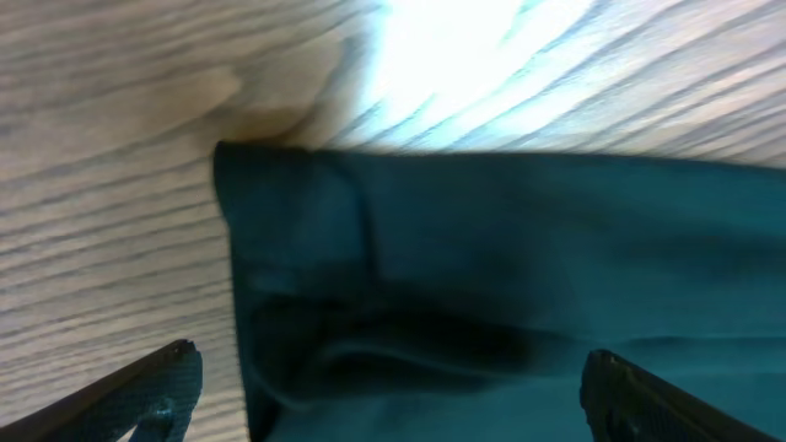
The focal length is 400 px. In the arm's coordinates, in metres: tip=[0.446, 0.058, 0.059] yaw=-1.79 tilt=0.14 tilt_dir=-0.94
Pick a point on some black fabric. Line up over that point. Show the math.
Black fabric: pixel (440, 274)
Where the gripper would land: (377, 255)
Gap right in the picture ≈ 0.025 m
Gap up in the picture ≈ -0.010 m
Picture right, in the arm's axes = (cos(yaw), sin(yaw)) = (cos(-1.79), sin(-1.79)) = (-0.217, -0.976)
Picture up, in the arm's axes = (-sin(yaw), cos(yaw)) = (0.976, -0.217)
Move = gap right × picture right + gap up × picture up = 0.025 × (-0.217, -0.976) + (-0.010) × (0.976, -0.217) = (-0.015, -0.022) m
New position = tip + move = (0.446, 0.058) + (-0.015, -0.022) = (0.431, 0.036) m
Length of the move = √((-0.015)² + (-0.022)²) = 0.027 m
Lined up already (within 0.02 m)? 0.027 ≥ 0.02, so no
